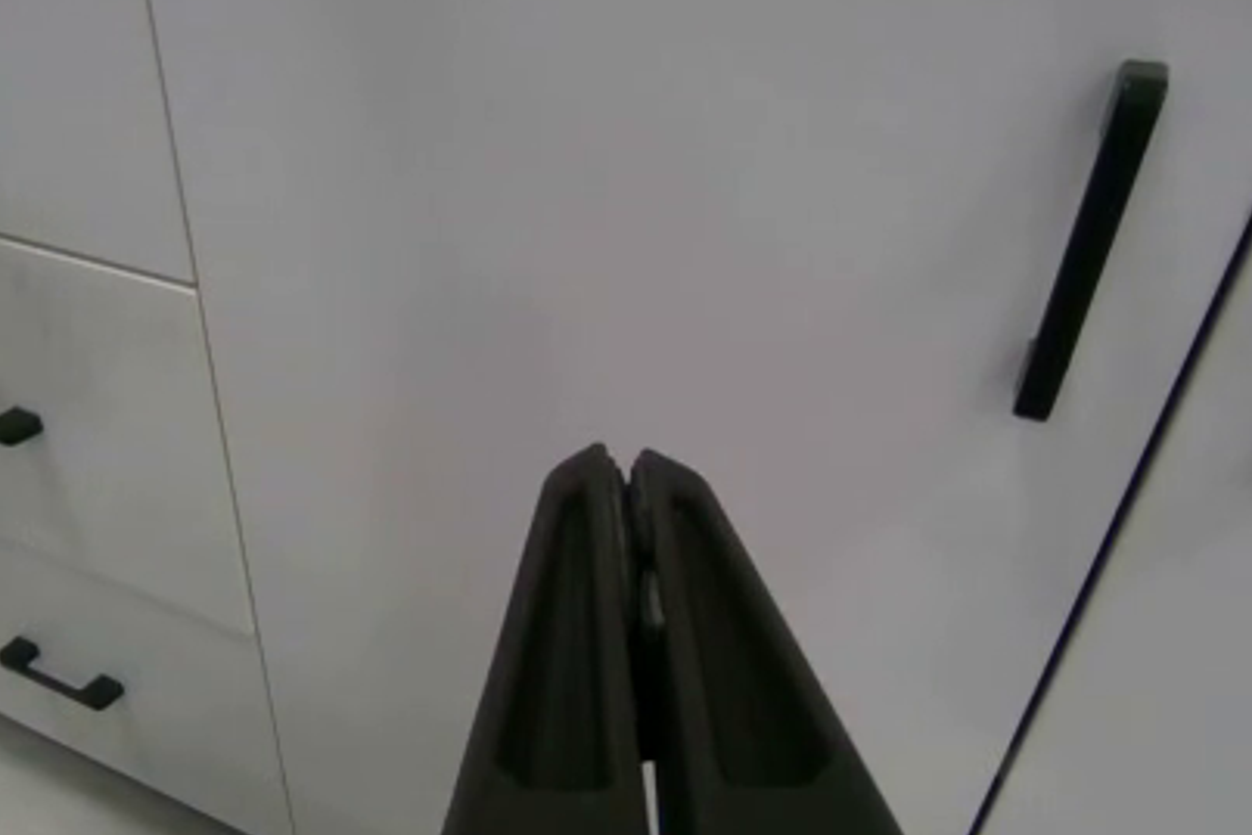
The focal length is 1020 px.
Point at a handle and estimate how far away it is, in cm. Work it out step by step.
Location: (1141, 76)
Endpoints: (1034, 417), (1148, 63)
Size in pixels = √((1148 - 1034)² + (417 - 63)²) = 372 px
Real size ≈ 9.5 cm
Depth = focal length × real size / size in pixels = 1020 × 9.5 / 372 = 26.0 cm
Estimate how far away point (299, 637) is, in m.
0.563
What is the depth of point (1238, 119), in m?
0.252
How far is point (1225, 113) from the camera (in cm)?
25.3
